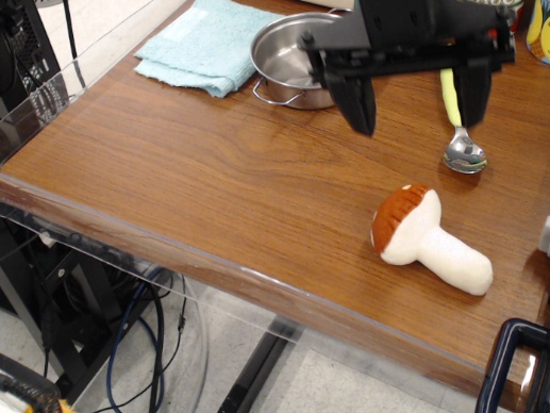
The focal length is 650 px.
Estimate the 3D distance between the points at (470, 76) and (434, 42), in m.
0.03
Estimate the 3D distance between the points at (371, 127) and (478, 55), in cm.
7.6
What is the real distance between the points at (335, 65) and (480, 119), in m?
0.08
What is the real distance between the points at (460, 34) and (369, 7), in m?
0.04
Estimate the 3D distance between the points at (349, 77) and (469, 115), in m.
0.07
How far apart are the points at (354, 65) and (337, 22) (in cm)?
2.2
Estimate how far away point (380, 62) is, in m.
0.32
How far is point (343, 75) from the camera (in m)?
0.32
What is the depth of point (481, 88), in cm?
31.2
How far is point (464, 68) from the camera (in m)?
0.30
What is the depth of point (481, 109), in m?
0.33
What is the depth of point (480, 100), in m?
0.32
